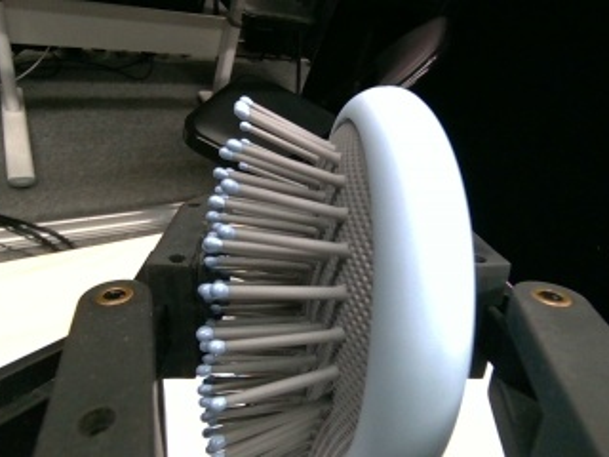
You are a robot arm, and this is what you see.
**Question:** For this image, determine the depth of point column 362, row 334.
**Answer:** around 7.4cm

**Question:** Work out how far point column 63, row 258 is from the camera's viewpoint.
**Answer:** around 35.9cm

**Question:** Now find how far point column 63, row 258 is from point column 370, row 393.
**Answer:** around 37.0cm

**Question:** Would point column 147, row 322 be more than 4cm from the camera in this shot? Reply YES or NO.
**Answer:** YES

